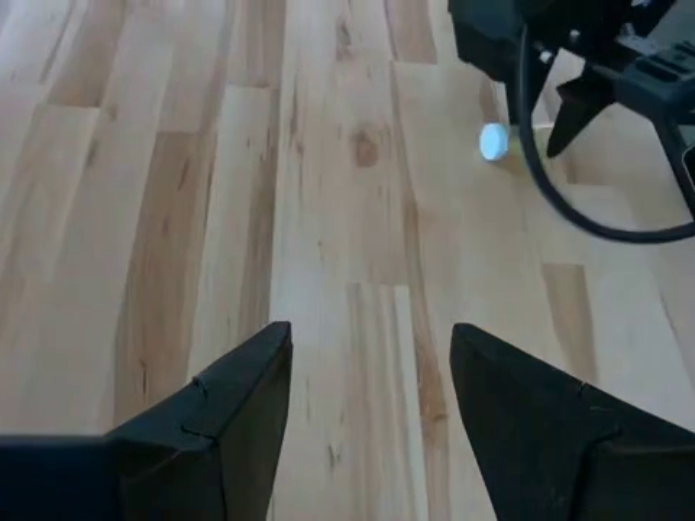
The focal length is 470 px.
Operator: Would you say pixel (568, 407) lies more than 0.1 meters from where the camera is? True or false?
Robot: False.
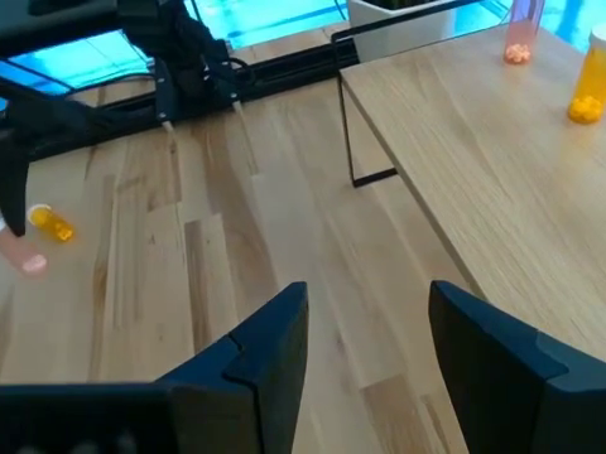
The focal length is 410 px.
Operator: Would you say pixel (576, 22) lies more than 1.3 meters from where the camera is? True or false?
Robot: True.
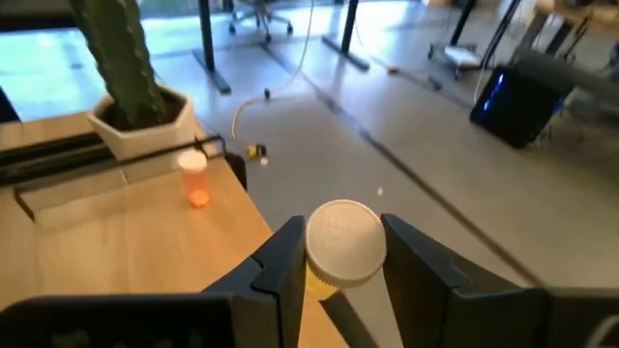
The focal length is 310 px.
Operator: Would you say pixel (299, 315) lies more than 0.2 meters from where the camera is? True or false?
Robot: False.
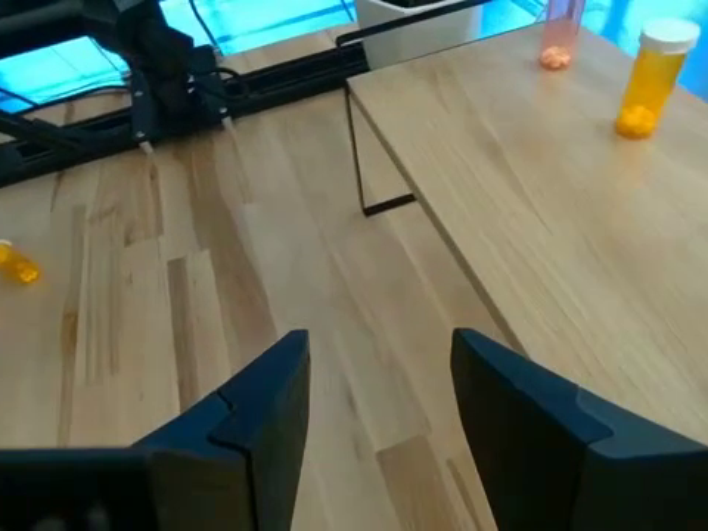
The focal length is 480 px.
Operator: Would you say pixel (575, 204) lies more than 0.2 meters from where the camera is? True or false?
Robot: True.
